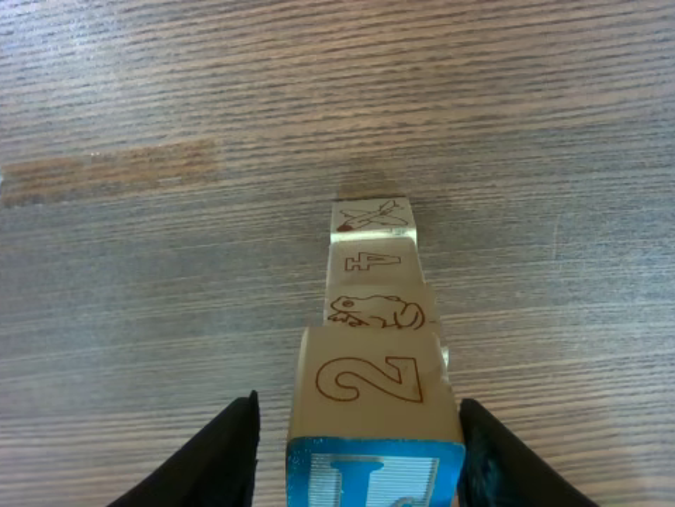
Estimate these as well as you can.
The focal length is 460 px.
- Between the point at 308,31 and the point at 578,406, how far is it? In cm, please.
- 22.6 cm
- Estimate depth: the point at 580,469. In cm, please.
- 26.5 cm
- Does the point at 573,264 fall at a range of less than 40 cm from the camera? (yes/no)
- yes
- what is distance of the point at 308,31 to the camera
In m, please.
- 0.156 m
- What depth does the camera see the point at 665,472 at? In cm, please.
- 26.5 cm
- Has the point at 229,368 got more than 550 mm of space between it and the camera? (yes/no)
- no
